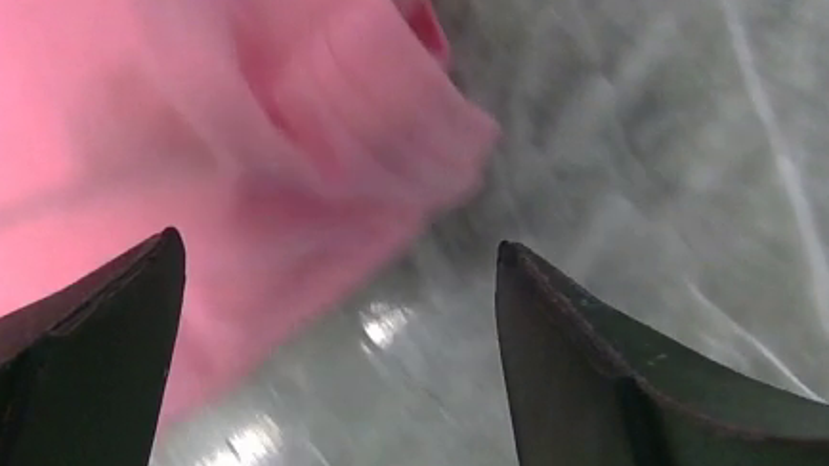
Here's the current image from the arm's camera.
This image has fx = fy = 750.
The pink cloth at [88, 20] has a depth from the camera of 157 mm.
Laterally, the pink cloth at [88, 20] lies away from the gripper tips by 53 mm to the left.
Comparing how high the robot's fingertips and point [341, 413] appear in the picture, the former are higher.
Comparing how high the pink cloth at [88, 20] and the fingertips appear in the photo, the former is higher.
